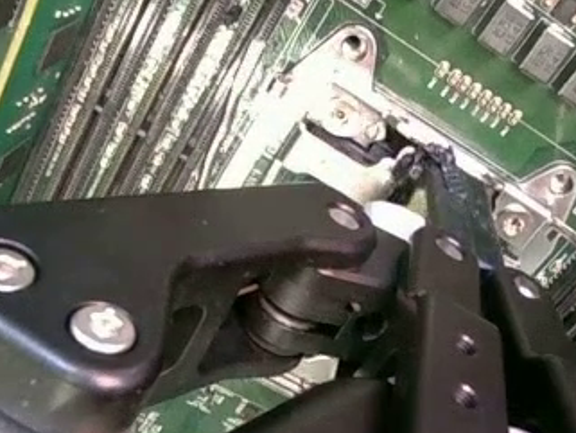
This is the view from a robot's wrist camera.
Operator: is the surface at <96, 76> behind the surface at <537, 308> depth-wise
Return a boolean.
Robot: True
Operator: From this vantage point, how far off is the surface at <88, 139>? No need to be exact.
Robot: 17 cm
Operator: Depth-wise, the surface at <458, 256> or the surface at <72, 317>: which comes first?
Robot: The surface at <72, 317>
